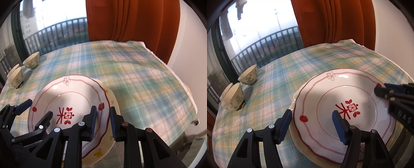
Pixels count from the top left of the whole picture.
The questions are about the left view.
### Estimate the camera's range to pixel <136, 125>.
Maybe 15.5 cm.

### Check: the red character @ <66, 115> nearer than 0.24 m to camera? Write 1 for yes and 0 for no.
1

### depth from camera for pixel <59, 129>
Looks like 6.5 cm.

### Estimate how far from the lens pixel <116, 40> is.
Estimated at 46.8 cm.

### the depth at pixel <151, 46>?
46.2 cm, roughly.

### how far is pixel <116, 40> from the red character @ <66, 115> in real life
About 52.7 cm apart.

